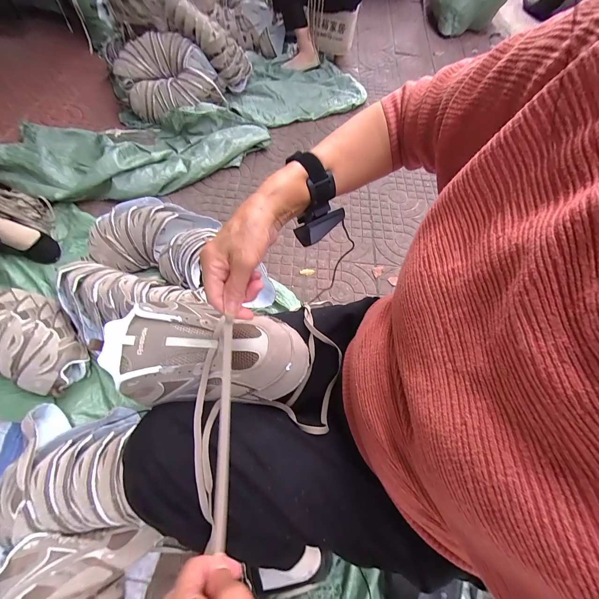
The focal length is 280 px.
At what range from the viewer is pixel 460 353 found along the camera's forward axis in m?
0.20

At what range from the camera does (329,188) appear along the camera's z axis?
0.32 meters

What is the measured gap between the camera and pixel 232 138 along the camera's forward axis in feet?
3.70

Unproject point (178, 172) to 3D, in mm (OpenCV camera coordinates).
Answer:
(-442, -462, 1019)

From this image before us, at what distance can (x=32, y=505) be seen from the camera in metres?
0.46

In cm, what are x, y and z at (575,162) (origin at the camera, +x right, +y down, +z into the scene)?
(15.6, -7.7, 15.7)

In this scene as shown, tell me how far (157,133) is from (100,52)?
1.597 feet

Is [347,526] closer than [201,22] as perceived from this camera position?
Yes

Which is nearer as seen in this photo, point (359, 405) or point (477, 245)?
point (477, 245)

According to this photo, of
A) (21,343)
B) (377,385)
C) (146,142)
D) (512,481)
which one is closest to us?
(512,481)

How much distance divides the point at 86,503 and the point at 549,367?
67.5 centimetres

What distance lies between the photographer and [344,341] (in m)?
0.42

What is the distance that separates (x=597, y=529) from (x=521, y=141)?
21.4 centimetres

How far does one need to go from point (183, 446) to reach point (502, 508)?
301 millimetres

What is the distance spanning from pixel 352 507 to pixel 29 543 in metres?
0.53

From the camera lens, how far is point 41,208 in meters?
0.85

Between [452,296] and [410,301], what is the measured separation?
1.49 inches

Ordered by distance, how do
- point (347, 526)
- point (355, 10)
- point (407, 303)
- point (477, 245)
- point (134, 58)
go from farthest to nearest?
1. point (355, 10)
2. point (134, 58)
3. point (347, 526)
4. point (407, 303)
5. point (477, 245)

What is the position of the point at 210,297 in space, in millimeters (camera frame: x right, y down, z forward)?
(-95, -2, 297)

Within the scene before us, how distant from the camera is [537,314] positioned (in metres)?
0.15

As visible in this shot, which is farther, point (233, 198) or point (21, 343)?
point (233, 198)

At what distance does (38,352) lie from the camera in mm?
579

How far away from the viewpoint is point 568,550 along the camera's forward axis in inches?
4.87
